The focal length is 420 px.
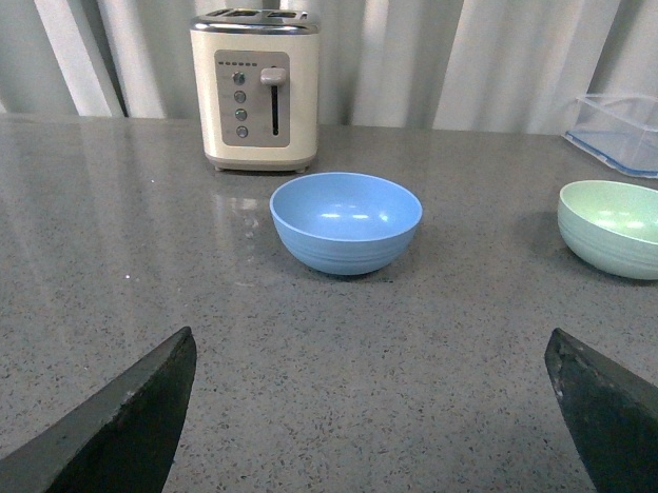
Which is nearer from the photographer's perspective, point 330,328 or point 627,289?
point 330,328

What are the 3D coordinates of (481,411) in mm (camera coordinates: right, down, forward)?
(95, 103, 258)

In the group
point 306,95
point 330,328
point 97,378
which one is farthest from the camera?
point 306,95

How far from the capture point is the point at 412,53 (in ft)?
2.375

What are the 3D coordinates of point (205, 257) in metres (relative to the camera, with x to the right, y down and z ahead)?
(-0.116, 0.010, 0.393)

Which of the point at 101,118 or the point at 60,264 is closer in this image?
the point at 60,264

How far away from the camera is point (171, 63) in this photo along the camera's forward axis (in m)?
0.755

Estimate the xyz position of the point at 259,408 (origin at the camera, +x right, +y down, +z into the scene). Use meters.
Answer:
(-0.042, 0.099, 0.254)

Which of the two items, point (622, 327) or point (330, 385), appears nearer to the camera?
point (330, 385)

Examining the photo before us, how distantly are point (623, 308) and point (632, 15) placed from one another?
0.615 metres

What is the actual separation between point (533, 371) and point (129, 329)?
11.45 inches

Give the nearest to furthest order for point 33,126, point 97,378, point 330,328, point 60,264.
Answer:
point 97,378, point 330,328, point 60,264, point 33,126

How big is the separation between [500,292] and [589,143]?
505 mm

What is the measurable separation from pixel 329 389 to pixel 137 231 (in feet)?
0.909

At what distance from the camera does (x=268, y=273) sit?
0.376 metres

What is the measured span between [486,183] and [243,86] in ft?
1.117

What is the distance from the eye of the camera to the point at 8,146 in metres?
0.632

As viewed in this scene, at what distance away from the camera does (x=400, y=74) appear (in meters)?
0.743

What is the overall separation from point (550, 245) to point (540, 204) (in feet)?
0.347

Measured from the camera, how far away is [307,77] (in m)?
0.503

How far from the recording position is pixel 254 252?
1.334 ft

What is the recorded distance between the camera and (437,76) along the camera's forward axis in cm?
75.6

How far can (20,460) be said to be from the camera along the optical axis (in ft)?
0.198
